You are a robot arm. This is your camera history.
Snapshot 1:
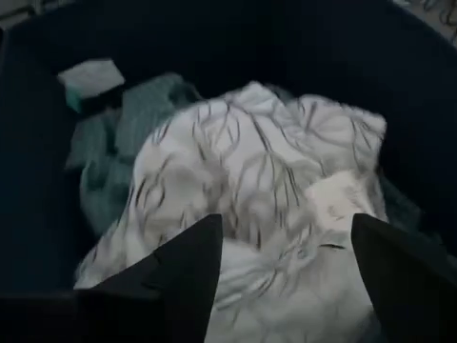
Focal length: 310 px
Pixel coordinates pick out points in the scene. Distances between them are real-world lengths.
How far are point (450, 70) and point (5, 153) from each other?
29.5 centimetres
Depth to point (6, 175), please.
21.1 centimetres
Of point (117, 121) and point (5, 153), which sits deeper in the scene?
point (117, 121)
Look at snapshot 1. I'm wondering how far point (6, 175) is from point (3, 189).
1.3 centimetres
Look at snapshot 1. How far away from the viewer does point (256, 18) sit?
31.3 centimetres
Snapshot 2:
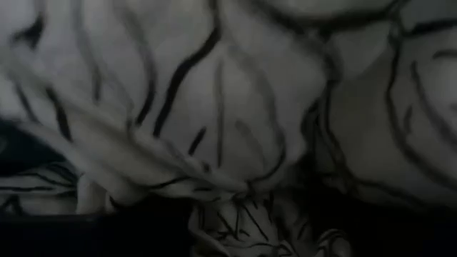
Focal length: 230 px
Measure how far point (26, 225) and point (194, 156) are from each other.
4.3 centimetres
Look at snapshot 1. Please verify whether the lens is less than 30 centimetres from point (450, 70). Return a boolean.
true
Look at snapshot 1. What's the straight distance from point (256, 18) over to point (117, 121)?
17.2 centimetres
